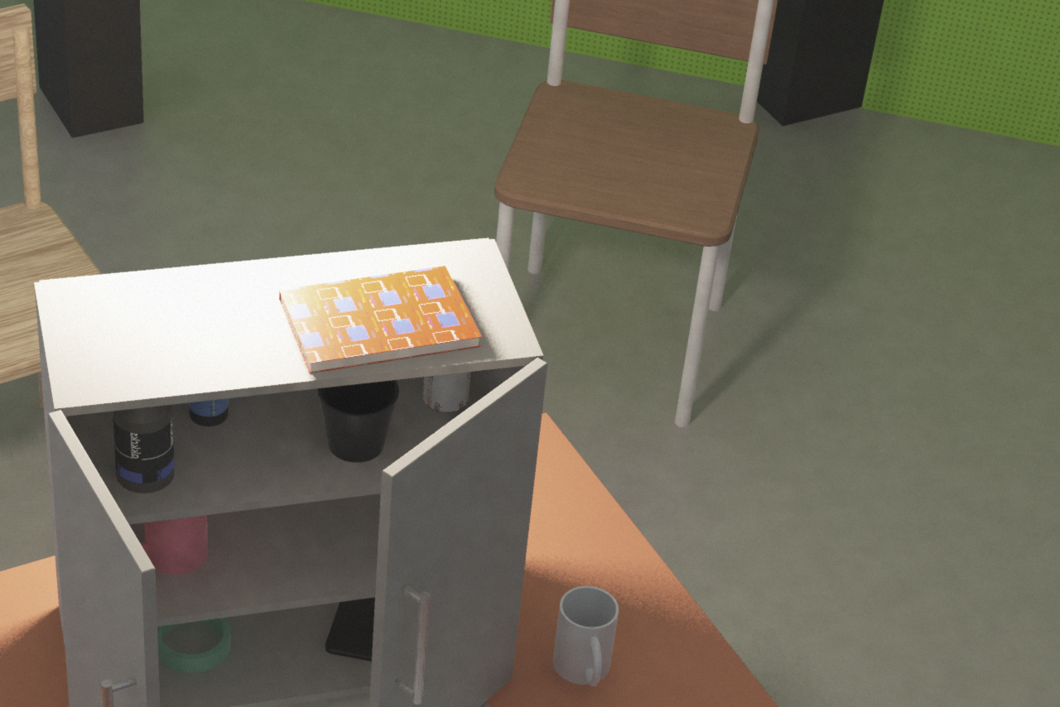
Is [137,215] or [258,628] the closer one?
[258,628]

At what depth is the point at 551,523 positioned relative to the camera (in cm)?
292.1

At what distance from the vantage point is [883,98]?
5157mm

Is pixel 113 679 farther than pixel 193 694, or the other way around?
pixel 193 694

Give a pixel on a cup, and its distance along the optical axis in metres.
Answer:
(358, 418), 2.419 metres

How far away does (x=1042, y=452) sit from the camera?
4.276 m

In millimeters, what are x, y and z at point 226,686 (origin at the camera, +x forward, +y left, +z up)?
(2639, 362, -398)

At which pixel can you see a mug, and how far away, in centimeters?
(585, 635), 265.1 centimeters

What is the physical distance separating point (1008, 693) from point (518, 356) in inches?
67.64

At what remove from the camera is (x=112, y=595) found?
2.216 m

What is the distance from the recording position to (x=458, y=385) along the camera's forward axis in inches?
99.57

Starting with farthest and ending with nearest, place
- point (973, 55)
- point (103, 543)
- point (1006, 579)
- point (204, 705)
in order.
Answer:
point (973, 55) → point (1006, 579) → point (204, 705) → point (103, 543)

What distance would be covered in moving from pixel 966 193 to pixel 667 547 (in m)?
1.399

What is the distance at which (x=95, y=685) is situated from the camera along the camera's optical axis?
93.98 inches

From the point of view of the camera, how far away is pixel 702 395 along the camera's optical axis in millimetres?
4325

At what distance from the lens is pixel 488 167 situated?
15.981 feet

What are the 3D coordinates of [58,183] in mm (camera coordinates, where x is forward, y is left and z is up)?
(4694, 1001, 361)

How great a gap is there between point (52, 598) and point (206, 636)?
207 millimetres

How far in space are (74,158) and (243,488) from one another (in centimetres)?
249.7
